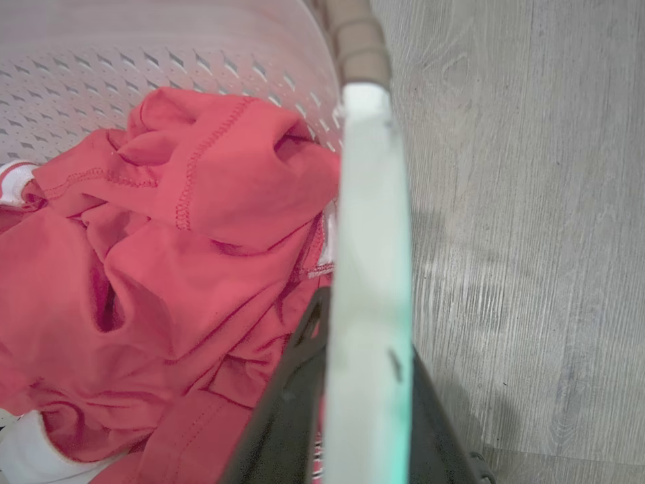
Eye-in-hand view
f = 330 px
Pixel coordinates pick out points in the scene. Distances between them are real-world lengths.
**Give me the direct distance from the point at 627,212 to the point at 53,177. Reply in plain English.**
~0.454m

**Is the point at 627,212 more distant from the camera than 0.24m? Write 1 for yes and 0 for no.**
1

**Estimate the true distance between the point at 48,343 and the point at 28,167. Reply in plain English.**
roughly 0.104m

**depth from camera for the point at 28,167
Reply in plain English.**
0.189m, roughly.

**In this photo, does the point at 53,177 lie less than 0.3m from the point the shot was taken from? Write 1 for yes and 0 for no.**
1

